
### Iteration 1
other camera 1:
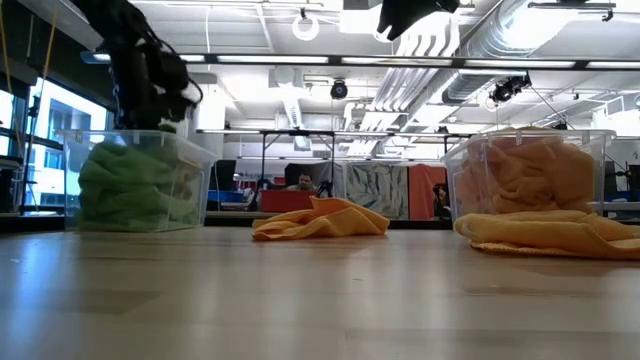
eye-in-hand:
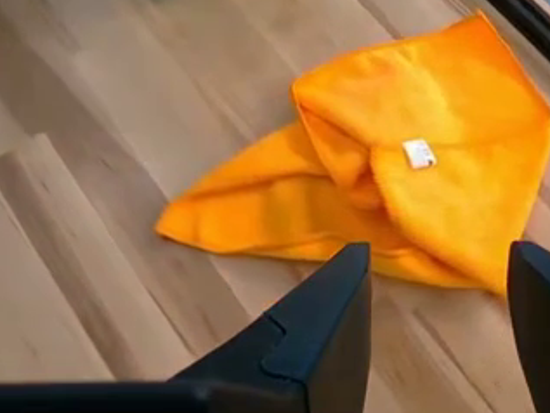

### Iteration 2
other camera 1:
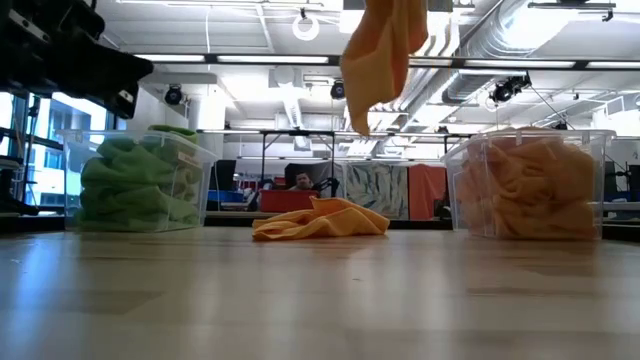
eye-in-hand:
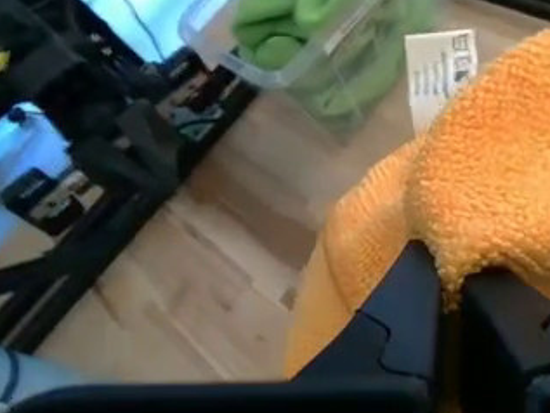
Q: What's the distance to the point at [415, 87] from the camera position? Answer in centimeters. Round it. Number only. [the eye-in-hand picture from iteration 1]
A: 42
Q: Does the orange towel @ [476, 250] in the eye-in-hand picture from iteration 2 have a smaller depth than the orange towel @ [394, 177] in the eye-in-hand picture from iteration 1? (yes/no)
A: Yes

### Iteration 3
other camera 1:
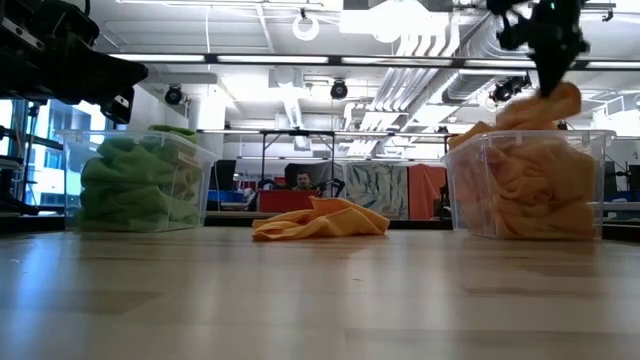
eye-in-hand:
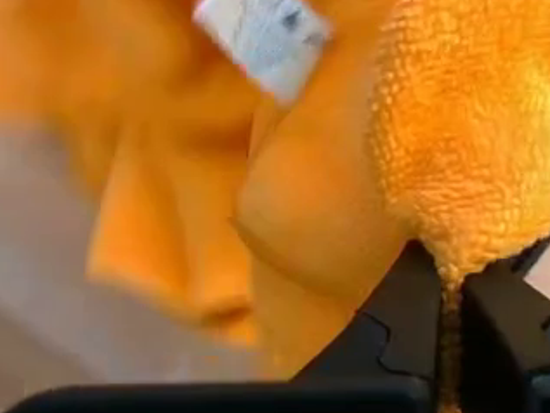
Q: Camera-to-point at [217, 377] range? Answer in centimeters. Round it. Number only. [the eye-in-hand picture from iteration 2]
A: 58
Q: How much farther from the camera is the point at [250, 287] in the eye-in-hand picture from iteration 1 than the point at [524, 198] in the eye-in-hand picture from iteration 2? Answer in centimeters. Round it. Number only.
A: 31
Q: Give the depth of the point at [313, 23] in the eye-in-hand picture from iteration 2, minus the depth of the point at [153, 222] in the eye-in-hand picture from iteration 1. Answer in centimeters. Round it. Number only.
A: 7
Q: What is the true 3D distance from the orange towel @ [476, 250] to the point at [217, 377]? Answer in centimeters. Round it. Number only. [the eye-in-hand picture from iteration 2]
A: 52
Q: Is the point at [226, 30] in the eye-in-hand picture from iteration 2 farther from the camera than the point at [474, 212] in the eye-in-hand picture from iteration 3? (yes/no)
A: Yes
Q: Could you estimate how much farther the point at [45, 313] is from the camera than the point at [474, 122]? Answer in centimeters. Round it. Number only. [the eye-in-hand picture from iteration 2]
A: 61
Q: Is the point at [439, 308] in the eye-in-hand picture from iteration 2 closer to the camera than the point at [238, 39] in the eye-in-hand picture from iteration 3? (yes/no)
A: Yes
